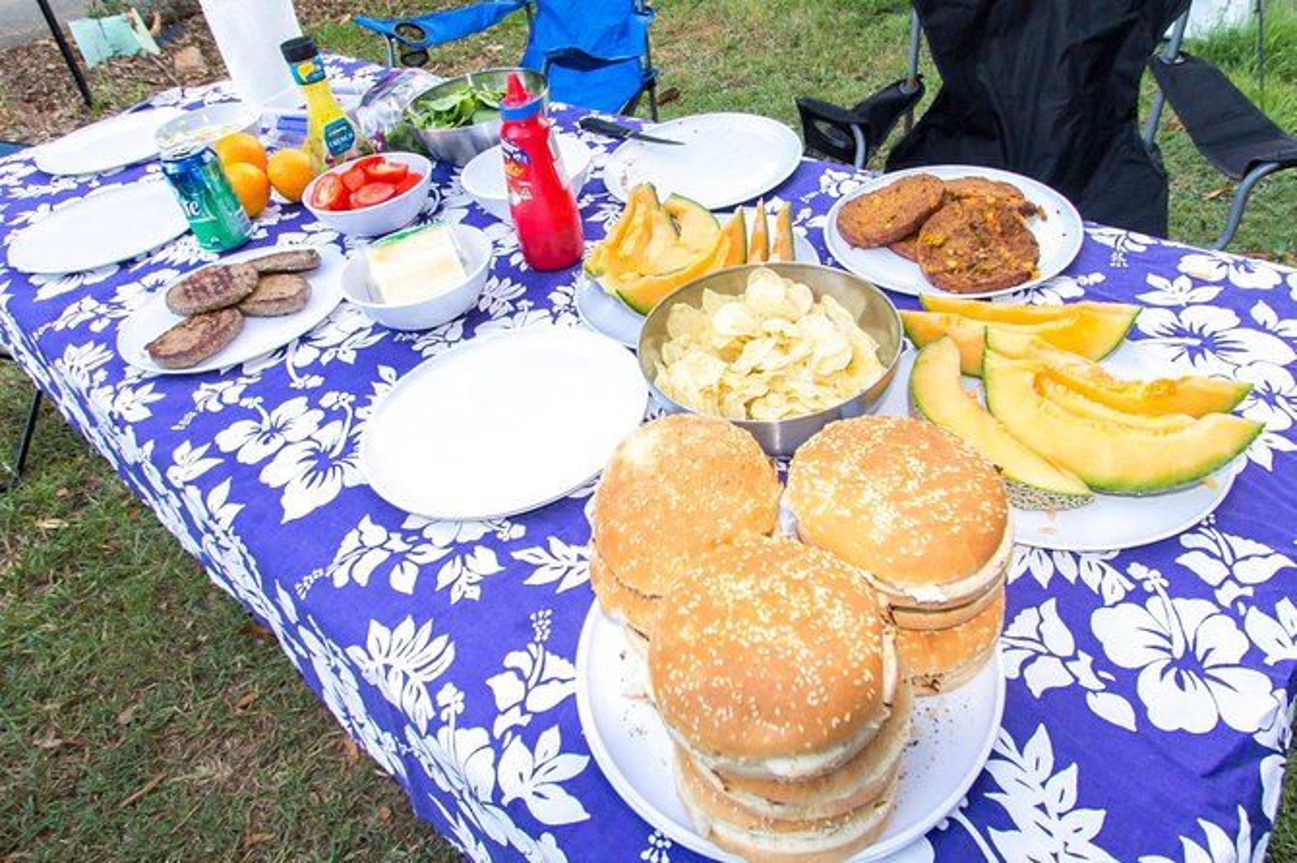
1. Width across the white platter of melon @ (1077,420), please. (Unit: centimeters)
approx. 24.2 cm
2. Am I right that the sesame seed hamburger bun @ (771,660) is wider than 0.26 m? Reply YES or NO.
NO
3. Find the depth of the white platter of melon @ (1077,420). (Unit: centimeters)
approx. 64.9 cm
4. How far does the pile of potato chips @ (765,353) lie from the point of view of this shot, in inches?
approx. 28.7 in
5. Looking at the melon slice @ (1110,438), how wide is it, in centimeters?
approx. 4.5 cm
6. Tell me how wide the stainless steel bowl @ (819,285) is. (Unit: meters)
approx. 0.204 m
